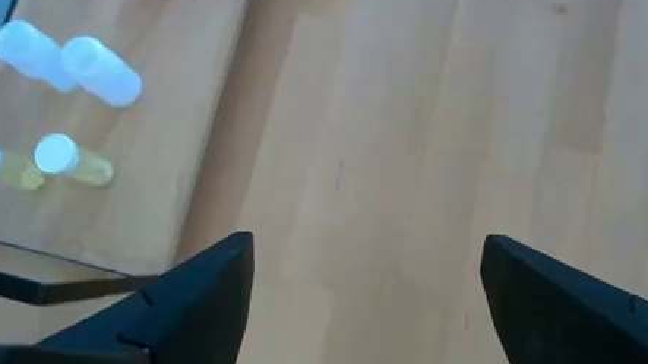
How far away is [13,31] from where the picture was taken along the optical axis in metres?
0.331

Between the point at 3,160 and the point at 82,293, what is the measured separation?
0.146 m

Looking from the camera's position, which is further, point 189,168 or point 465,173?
point 465,173

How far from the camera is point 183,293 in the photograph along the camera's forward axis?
0.075 meters

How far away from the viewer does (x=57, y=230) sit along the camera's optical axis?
367mm

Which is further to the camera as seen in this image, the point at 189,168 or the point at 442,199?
the point at 442,199

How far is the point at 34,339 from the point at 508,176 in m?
0.422

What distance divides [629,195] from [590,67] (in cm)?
11.4

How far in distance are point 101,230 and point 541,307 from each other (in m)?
0.352

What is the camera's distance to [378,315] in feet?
1.257

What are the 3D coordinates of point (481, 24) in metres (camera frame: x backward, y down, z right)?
(-0.422, -0.142, 0.142)

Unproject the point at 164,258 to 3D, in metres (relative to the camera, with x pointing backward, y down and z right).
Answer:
(-0.359, 0.058, -0.121)

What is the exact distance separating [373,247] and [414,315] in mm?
63

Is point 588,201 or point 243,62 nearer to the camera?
point 588,201

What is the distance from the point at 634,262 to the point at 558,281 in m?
0.370

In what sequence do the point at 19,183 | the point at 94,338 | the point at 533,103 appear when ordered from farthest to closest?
1. the point at 533,103
2. the point at 19,183
3. the point at 94,338

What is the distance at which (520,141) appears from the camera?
0.401m

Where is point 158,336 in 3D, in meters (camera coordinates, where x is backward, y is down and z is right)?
(-0.063, 0.021, -0.022)

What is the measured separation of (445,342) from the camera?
1.233ft

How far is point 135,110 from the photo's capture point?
14.97 inches

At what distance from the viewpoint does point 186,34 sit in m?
0.389

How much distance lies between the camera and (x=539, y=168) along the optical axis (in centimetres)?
39.6

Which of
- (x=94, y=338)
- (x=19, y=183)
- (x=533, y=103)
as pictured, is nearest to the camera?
(x=94, y=338)
